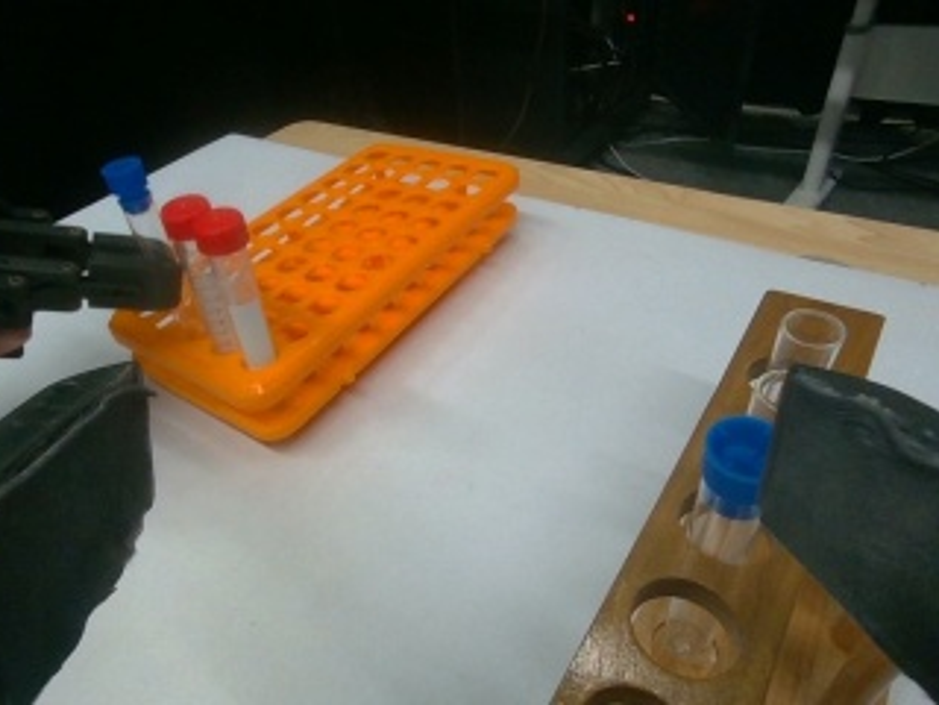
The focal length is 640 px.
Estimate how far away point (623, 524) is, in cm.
25.6
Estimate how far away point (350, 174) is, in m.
0.440
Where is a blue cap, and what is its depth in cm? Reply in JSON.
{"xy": [737, 439], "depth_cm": 13.2}
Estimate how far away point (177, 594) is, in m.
0.261
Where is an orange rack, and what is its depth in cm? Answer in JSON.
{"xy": [365, 245], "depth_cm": 36.1}
